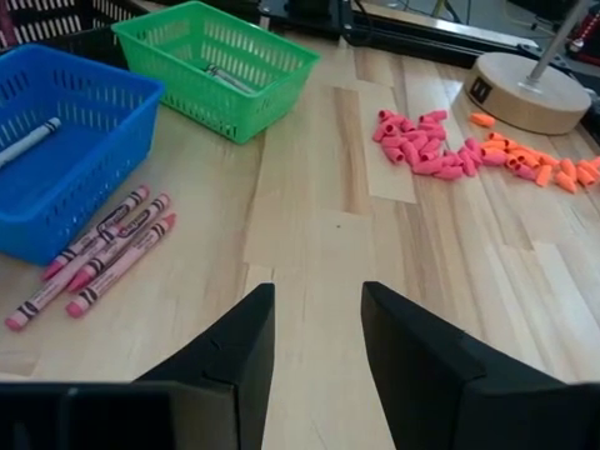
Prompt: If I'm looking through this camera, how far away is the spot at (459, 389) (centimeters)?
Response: around 5.9 centimetres

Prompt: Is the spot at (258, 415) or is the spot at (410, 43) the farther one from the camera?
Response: the spot at (410, 43)

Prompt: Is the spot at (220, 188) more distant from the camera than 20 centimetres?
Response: yep

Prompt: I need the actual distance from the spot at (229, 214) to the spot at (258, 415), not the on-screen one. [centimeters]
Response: around 22.3 centimetres

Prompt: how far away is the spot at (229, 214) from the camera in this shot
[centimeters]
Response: around 29.3 centimetres

